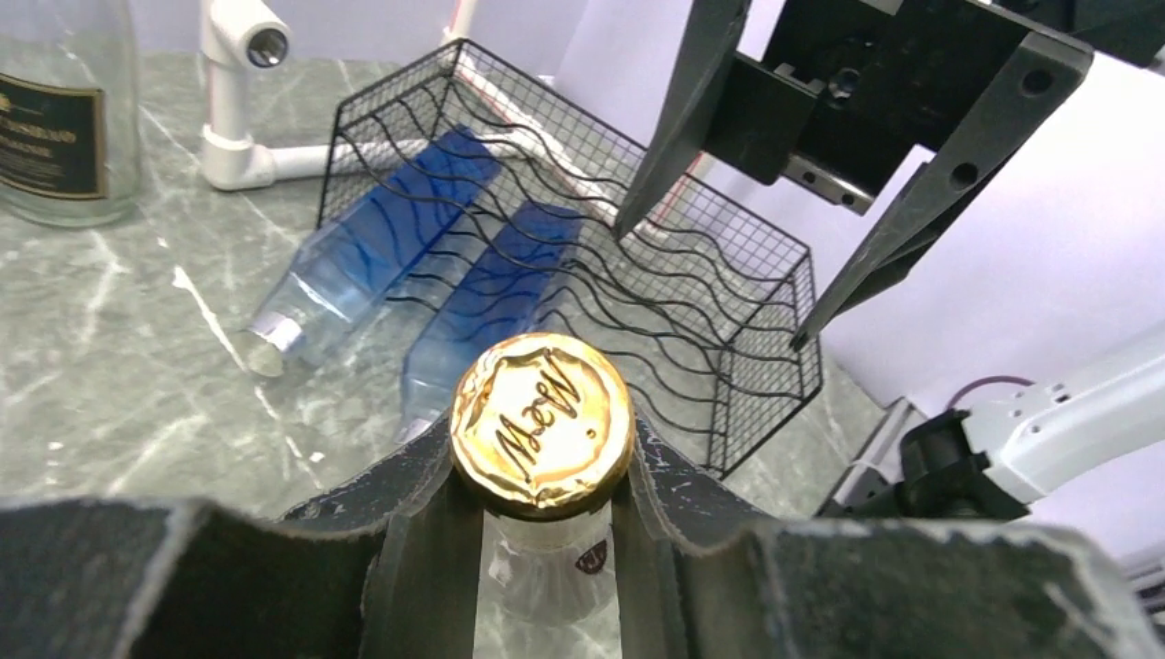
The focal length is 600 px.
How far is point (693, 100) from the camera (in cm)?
23.2
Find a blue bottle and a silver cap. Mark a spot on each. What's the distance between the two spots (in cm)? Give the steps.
Blue bottle: at (353, 260), depth ≈ 39.0 cm
Silver cap: at (272, 337), depth ≈ 33.3 cm
Gap in the image plane ≈ 5.6 cm
Depth gap = 39.0 − 33.3 = 5.7 cm
Distance = √(gap in the image plane² + depth gap²) = √(5.6² + 5.7²) = 8.0 cm
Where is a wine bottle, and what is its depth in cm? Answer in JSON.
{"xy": [70, 144], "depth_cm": 35.0}
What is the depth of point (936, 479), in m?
0.446
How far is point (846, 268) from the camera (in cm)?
21.8
